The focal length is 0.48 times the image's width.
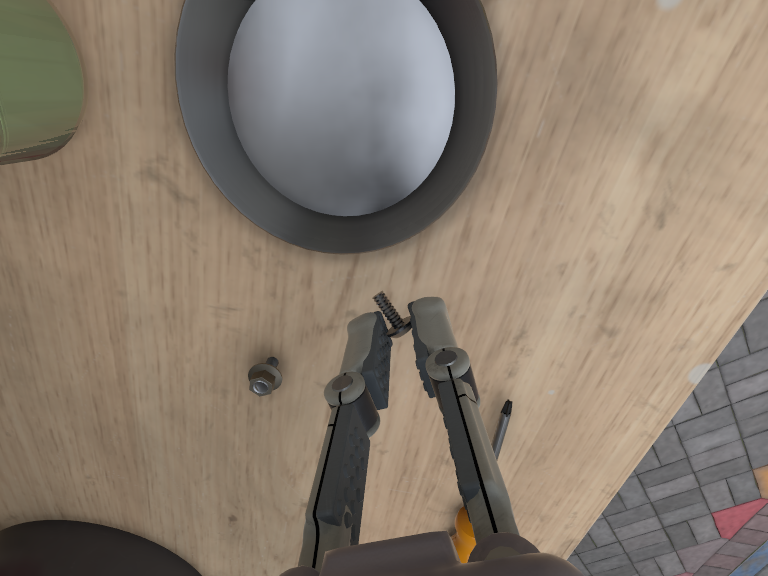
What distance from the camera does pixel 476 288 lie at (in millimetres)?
200

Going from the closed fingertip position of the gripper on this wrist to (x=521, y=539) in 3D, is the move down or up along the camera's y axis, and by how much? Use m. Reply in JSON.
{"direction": "down", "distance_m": 0.018}

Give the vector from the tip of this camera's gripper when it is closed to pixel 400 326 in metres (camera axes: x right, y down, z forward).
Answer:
(0.000, -0.006, 0.009)

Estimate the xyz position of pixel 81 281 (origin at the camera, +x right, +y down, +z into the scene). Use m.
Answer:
(-0.163, -0.004, 0.205)

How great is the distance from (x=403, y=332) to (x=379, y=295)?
16 mm

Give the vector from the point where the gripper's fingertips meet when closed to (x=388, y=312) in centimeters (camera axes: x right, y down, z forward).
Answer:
(-0.4, -1.1, 0.9)

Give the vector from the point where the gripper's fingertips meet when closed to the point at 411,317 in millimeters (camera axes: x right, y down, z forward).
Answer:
(4, -10, 1)

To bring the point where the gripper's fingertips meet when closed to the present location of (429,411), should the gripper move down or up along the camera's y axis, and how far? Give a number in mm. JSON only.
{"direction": "down", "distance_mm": 57}

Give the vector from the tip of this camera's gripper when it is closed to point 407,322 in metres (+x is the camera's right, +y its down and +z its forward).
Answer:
(0.003, -0.008, 0.008)

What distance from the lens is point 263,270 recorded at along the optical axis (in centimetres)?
19.9

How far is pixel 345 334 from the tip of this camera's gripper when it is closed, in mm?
91

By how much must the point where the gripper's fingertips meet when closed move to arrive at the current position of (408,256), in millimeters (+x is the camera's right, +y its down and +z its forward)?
(7, -36, 65)

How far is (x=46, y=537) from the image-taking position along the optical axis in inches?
11.14

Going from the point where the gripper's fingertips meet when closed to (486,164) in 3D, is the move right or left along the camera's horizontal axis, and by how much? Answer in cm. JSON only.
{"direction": "right", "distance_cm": 4.1}

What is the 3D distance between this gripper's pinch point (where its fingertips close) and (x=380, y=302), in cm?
1.9

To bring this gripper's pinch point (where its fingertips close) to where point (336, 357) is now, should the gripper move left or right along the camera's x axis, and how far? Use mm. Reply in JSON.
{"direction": "left", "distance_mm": 33}

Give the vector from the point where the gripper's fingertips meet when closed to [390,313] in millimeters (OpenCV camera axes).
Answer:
(-3, -11, 9)

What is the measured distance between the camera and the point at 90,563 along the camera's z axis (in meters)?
0.28
